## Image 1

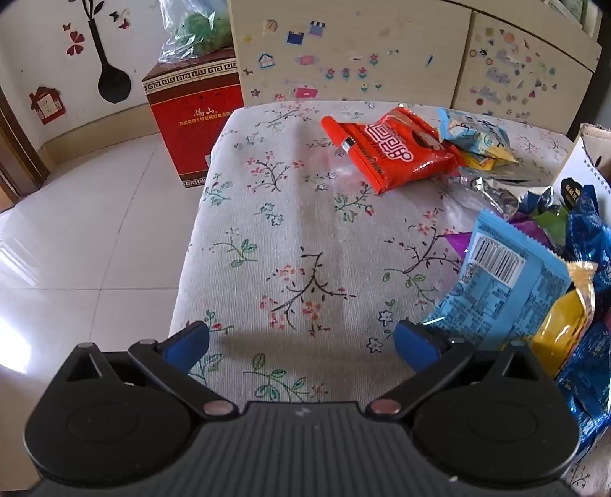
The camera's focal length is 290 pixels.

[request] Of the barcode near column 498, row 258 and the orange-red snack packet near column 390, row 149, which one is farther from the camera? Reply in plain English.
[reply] Of the pair the orange-red snack packet near column 390, row 149 and the barcode near column 498, row 258, the one farther out is the orange-red snack packet.
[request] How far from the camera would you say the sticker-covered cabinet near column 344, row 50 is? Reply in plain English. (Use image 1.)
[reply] The distance from the camera to the sticker-covered cabinet near column 344, row 50 comes out to 9.7 inches.
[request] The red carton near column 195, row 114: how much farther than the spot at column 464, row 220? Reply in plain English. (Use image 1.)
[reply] The depth gap between the spot at column 464, row 220 and the farther red carton near column 195, row 114 is 11.2 inches.
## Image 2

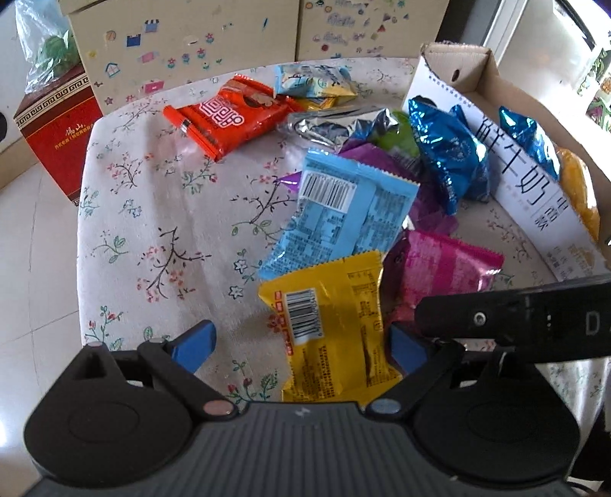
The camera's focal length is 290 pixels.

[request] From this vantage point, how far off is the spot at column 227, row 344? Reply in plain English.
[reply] By my estimate, the spot at column 227, row 344 is 6.1 inches from the camera.
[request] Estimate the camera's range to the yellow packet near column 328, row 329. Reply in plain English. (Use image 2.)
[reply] Seen from the camera, the yellow packet near column 328, row 329 lies at a depth of 5.3 inches.
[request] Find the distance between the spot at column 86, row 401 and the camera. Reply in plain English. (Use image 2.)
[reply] The camera is separated from the spot at column 86, row 401 by 1.9 inches.
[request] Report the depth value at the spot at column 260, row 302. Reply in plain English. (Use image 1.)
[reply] Measured from the camera, the spot at column 260, row 302 is 6.4 inches away.
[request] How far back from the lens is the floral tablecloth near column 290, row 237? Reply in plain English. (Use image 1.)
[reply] Relative to the camera, the floral tablecloth near column 290, row 237 sits at a depth of 7.3 inches.
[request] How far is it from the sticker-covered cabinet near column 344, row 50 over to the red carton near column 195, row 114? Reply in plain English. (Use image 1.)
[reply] The segment joining the sticker-covered cabinet near column 344, row 50 and the red carton near column 195, row 114 has a length of 13.5 inches.
